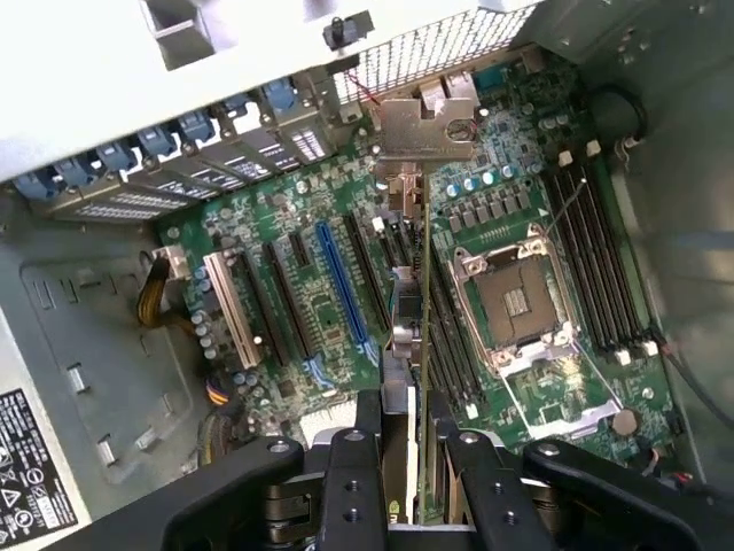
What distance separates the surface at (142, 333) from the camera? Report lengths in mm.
Maybe 284 mm.

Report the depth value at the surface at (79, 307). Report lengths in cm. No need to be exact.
It's roughly 23 cm from the lens.

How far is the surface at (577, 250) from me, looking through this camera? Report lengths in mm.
About 325 mm from the camera.

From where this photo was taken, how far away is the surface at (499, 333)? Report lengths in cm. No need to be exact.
Maybe 33 cm.

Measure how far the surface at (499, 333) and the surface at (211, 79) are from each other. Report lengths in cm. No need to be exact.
Roughly 25 cm in a straight line.

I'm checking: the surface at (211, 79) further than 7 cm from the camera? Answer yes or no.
yes

